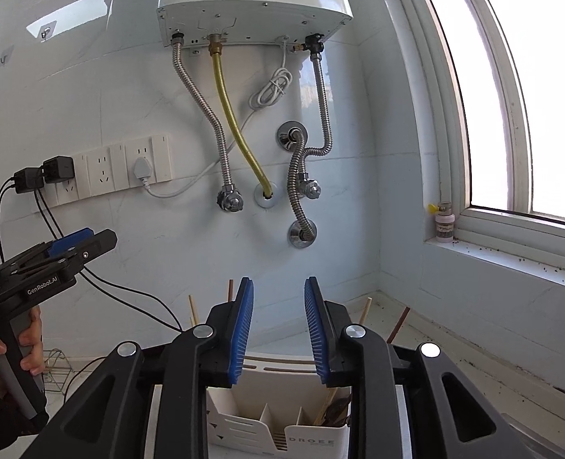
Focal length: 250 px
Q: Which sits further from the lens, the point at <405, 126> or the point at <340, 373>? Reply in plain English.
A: Comparing how far the point at <340, 373> and the point at <405, 126> are from the camera, the farther is the point at <405, 126>.
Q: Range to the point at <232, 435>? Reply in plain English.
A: Seen from the camera, the point at <232, 435> lies at a depth of 0.257m.
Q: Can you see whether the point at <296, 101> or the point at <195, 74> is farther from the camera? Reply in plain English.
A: Of the two, the point at <296, 101> and the point at <195, 74>, the farther is the point at <296, 101>.
